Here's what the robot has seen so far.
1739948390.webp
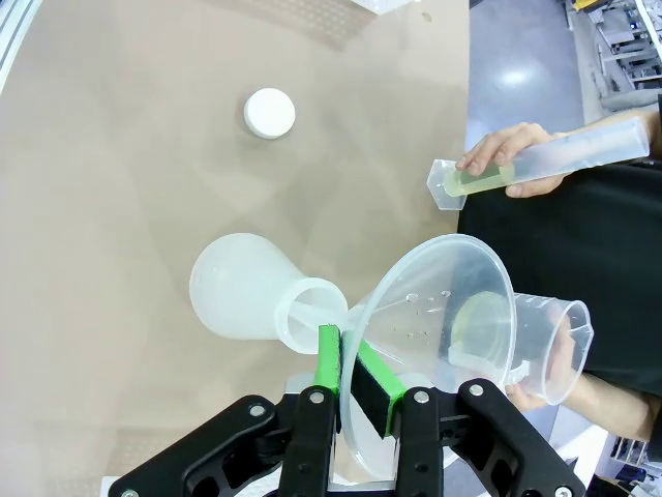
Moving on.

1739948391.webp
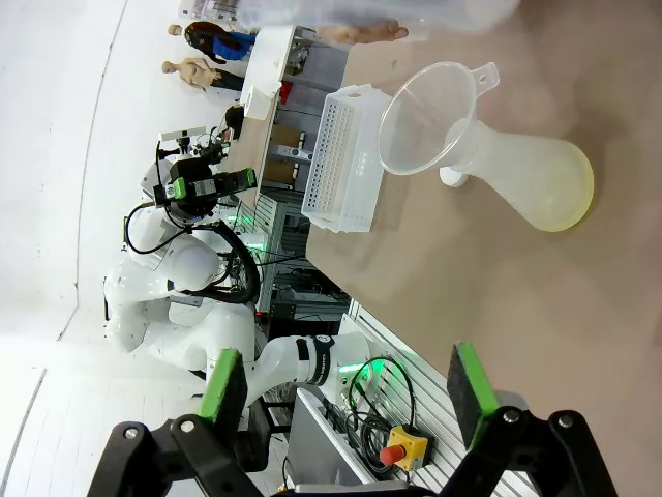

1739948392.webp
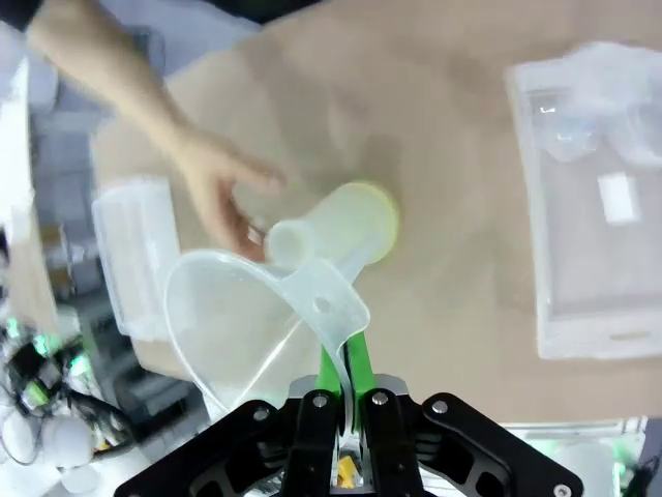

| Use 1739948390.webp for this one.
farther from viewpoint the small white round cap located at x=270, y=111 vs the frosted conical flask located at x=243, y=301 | The small white round cap. |
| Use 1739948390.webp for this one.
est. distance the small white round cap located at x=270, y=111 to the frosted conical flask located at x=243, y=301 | 20.6 centimeters. |
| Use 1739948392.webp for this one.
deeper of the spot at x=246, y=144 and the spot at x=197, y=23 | The spot at x=197, y=23. |
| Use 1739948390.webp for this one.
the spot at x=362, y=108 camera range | 43.6 centimeters. |
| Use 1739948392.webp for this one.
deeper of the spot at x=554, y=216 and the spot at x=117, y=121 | The spot at x=117, y=121. |
